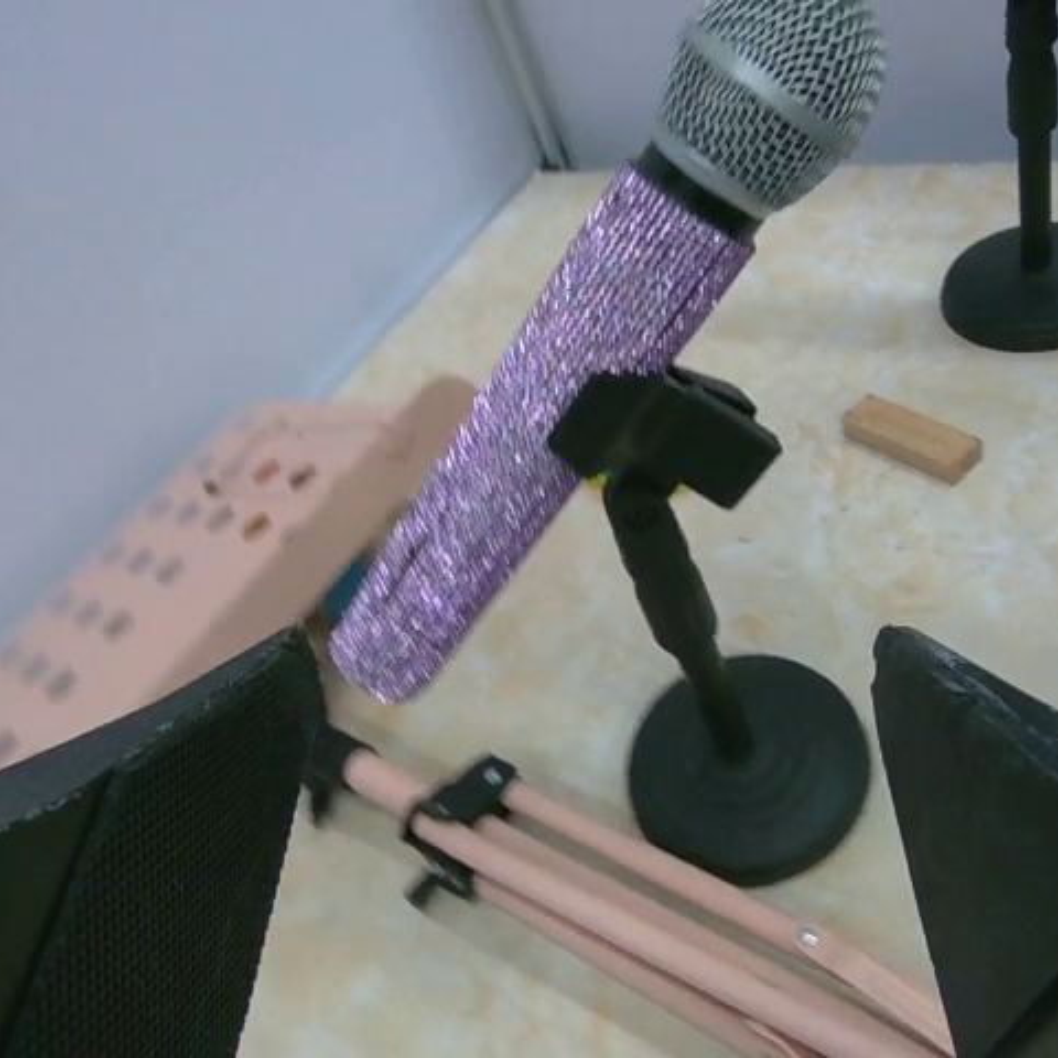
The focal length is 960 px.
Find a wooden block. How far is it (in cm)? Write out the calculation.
Location: (880, 424)
Opposite edges: (848, 410), (973, 465)
Apparent size = √((973 − 848)² + (465 − 410)²) = 137 px
Real size ≈ 7.7 cm
Distance from the camera = focal length × real size / apparent size = 960 × 7.7 / 137 = 54.0 cm
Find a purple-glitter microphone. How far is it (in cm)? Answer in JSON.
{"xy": [776, 71], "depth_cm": 21.0}
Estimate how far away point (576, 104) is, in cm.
92.1
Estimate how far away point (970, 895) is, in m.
0.111
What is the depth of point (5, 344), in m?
0.604
